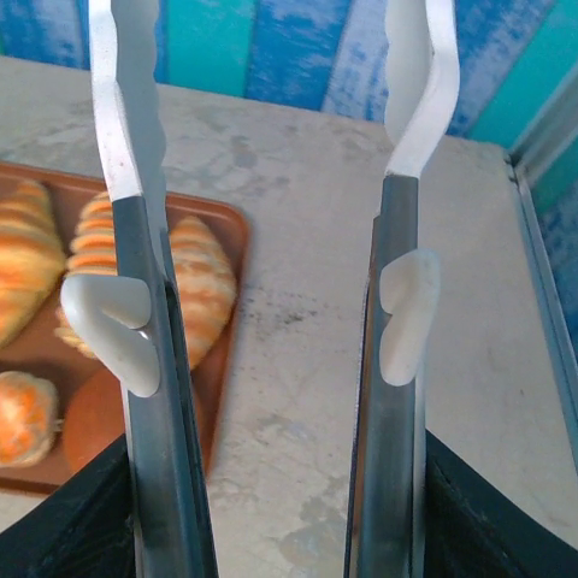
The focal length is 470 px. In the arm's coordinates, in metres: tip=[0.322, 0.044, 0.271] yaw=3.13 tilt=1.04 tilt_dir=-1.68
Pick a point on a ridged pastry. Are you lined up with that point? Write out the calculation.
Ridged pastry: pixel (9, 264)
Going straight down, the gripper lands at: (216, 535)
Offset right in the picture ≈ -0.164 m
Offset up in the picture ≈ 0.173 m
Picture right, in the arm's axes = (cos(yaw), sin(yaw)) = (cos(3.13), sin(3.13)) = (-1.000, 0.012)
Picture up, in the arm's axes = (-sin(yaw), cos(yaw)) = (-0.012, -1.000)
Move = offset right * picture right + offset up * picture up = -0.164 * (-1.000, 0.012) + 0.173 * (-0.012, -1.000) = (0.162, -0.175) m
Target = tip + move = (0.322, 0.044) + (0.162, -0.175) = (0.484, -0.131) m
Distance to move = sqrt(0.162^2 + (-0.175)^2) = 0.238 m
Lined up (within 0.02 m)? 0.238 >= 0.02, so no
